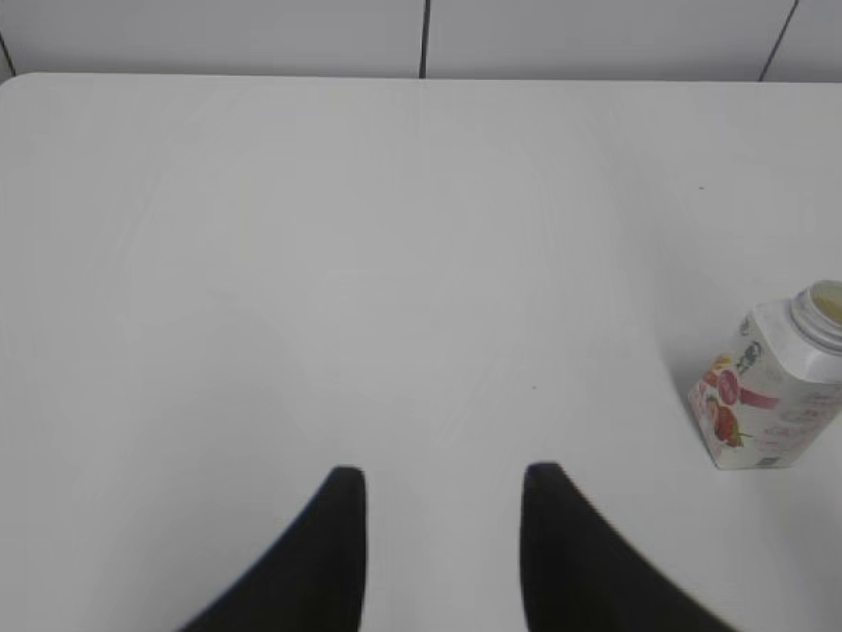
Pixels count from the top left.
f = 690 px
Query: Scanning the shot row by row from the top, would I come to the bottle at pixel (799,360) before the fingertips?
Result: yes
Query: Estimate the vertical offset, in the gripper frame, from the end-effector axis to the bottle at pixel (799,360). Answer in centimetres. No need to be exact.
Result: down: 7 centimeters
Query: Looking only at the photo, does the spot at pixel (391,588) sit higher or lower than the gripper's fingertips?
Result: lower
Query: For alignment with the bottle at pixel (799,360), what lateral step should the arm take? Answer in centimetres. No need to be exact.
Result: right: 18 centimeters
